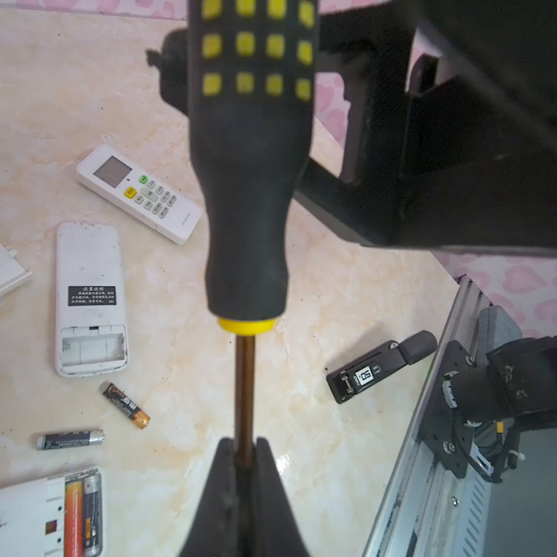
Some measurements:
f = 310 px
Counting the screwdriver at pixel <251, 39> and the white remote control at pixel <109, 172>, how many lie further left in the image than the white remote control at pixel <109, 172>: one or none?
none
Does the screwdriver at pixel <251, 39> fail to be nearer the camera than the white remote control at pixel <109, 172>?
no
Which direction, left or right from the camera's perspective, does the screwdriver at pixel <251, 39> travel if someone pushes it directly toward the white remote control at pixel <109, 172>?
left
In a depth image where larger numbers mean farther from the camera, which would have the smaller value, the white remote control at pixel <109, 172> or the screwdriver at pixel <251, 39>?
the screwdriver
